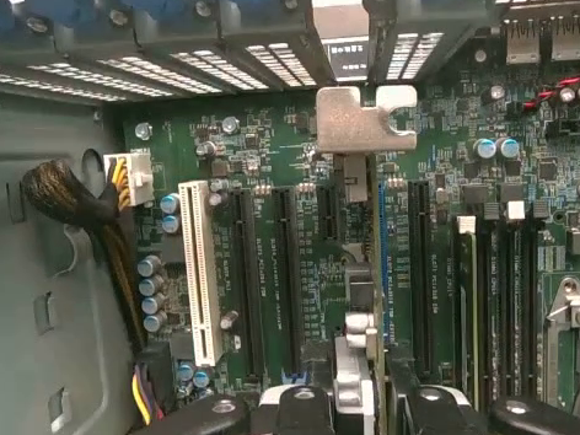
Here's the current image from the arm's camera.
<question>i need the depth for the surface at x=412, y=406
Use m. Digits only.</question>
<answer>0.107</answer>
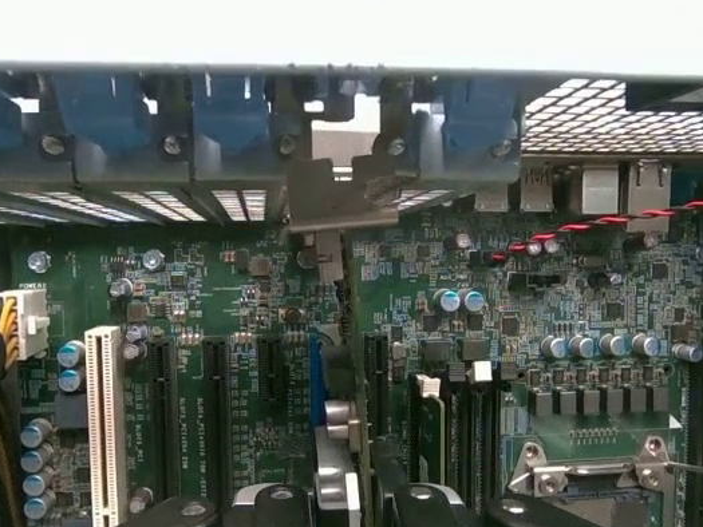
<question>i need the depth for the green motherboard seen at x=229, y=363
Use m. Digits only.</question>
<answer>0.199</answer>
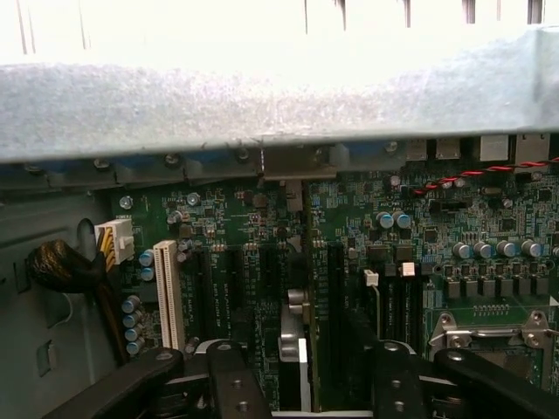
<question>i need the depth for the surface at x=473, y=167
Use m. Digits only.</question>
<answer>0.197</answer>
